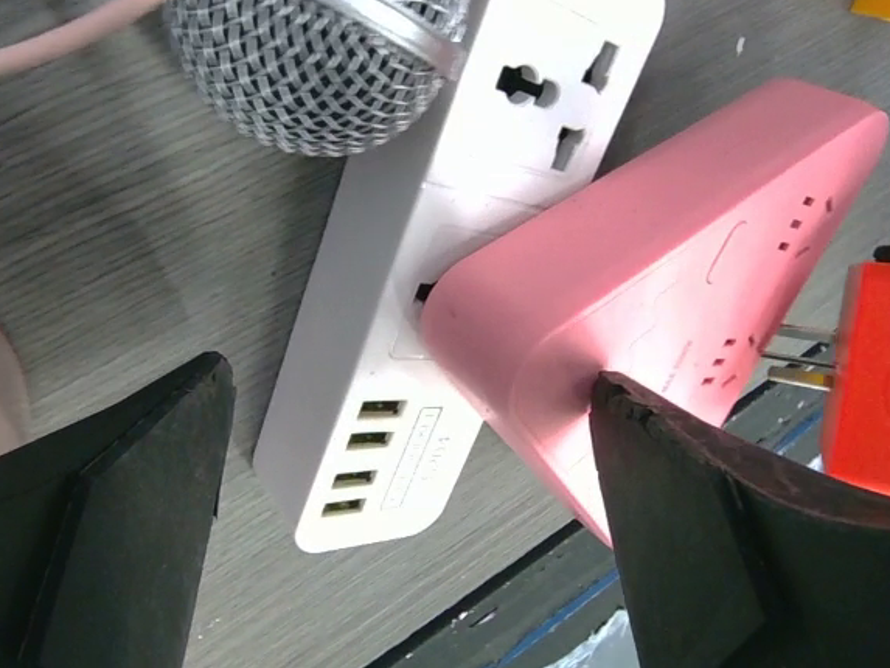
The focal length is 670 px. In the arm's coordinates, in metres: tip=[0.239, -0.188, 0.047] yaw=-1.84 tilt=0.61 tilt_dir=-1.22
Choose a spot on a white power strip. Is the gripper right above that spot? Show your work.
White power strip: at (373, 424)
Spot straight below the gripper: (389, 357)
Gap right in the image ≈ -0.004 m
Gap up in the image ≈ -0.020 m
Image right, in the arm's axes = (cos(yaw), sin(yaw)) = (cos(-1.84), sin(-1.84)) = (-0.266, -0.964)
Image up, in the arm's axes = (-sin(yaw), cos(yaw)) = (0.964, -0.266)
Move = gap right × image right + gap up × image up = -0.004 × (-0.266, -0.964) + (-0.020) × (0.964, -0.266) = (-0.018, 0.009) m
New position = tip + move = (0.239, -0.188) + (-0.018, 0.009) = (0.221, -0.179) m
Distance to move = √((-0.018)² + 0.009²) = 0.02012 m
Lined up (within 0.02 m)? 0.02012 ≥ 0.02, so no
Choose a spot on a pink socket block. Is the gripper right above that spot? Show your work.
Pink socket block: at (642, 281)
Spot straight below the gripper: (389, 357)
Gap right in the image ≈ 0.045 m
Gap up in the image ≈ 0.023 m
Image right, in the arm's axes = (cos(yaw), sin(yaw)) = (cos(-1.84), sin(-1.84)) = (-0.266, -0.964)
Image up, in the arm's axes = (-sin(yaw), cos(yaw)) = (0.964, -0.266)
Move = gap right × image right + gap up × image up = 0.045 × (-0.266, -0.964) + 0.023 × (0.964, -0.266) = (0.010, -0.049) m
New position = tip + move = (0.239, -0.188) + (0.010, -0.049) = (0.249, -0.237) m
Distance to move = √(0.010² + (-0.049)²) = 0.050 m
Lined up (within 0.02 m)? 0.050 ≥ 0.02, so no
